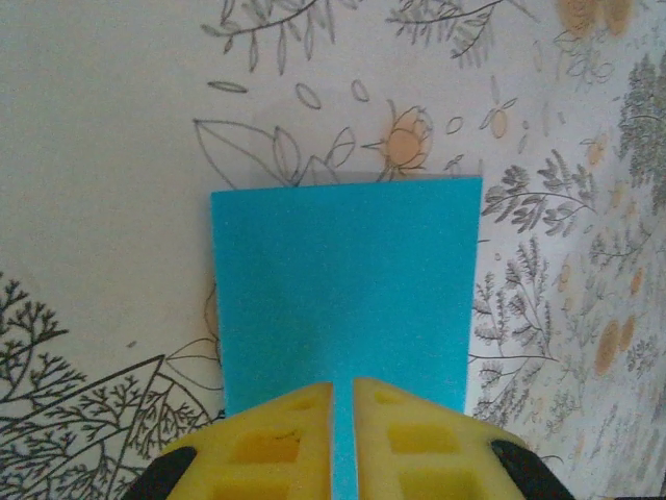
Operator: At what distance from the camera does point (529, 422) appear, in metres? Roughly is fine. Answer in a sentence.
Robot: The image puts point (529, 422) at a depth of 0.20 m.
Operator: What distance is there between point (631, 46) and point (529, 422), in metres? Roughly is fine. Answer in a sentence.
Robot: The Euclidean distance from point (631, 46) to point (529, 422) measures 0.20 m.
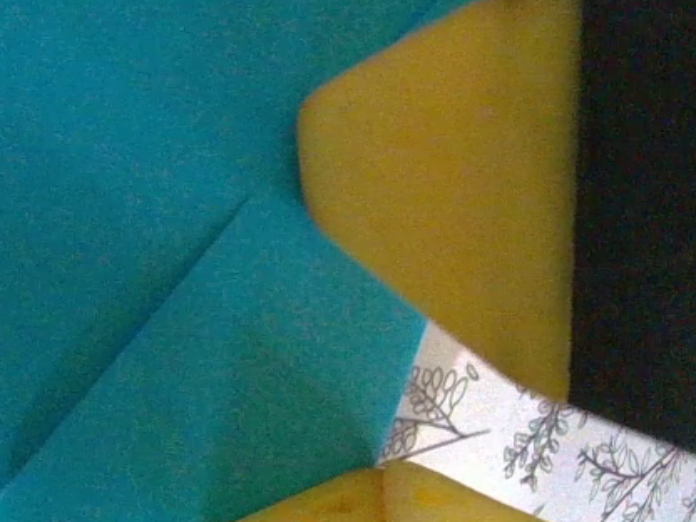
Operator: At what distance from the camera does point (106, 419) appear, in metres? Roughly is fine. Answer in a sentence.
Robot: The image puts point (106, 419) at a depth of 0.07 m.
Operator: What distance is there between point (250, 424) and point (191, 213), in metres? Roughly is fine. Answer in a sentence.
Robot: The Euclidean distance from point (250, 424) to point (191, 213) measures 0.03 m.
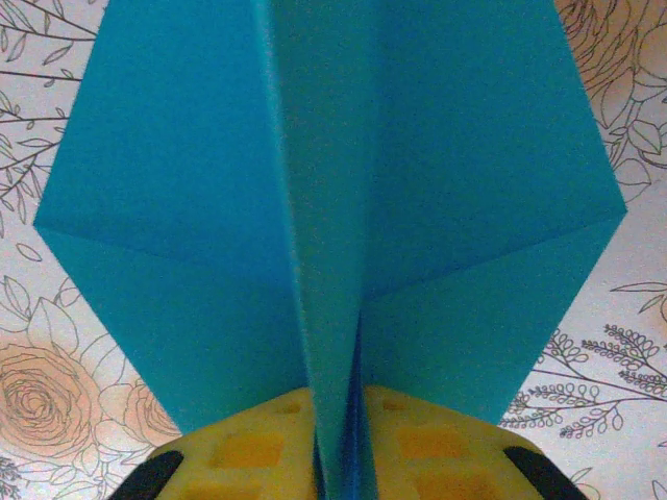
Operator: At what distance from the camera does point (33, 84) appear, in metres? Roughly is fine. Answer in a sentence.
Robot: The image puts point (33, 84) at a depth of 0.10 m.
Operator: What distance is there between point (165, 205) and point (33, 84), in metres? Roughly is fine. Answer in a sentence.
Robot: The Euclidean distance from point (165, 205) to point (33, 84) measures 0.06 m.
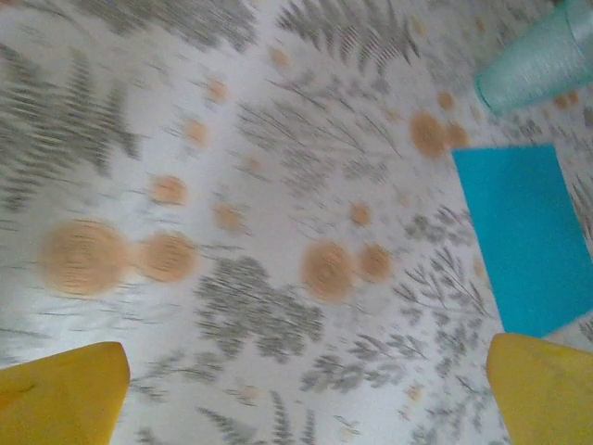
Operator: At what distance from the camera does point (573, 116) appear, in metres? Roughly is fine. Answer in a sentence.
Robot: The image puts point (573, 116) at a depth of 0.49 m.
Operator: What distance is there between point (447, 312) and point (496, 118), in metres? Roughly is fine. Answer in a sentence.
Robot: The Euclidean distance from point (447, 312) to point (496, 118) measures 0.24 m.
